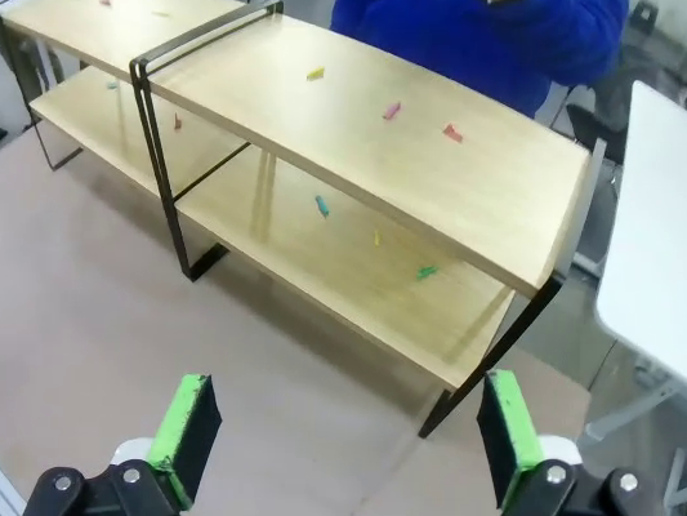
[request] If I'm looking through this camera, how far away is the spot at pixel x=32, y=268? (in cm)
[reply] Maybe 64.5 centimeters.
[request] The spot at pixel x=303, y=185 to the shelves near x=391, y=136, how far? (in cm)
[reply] About 22.8 centimeters apart.
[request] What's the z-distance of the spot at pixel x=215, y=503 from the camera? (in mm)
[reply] 487 millimeters or so.
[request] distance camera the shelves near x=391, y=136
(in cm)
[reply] The camera is 37.7 centimeters from the shelves near x=391, y=136.
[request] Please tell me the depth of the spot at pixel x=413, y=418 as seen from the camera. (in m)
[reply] It's roughly 0.577 meters from the lens.
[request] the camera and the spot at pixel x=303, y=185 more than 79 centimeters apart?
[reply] No.
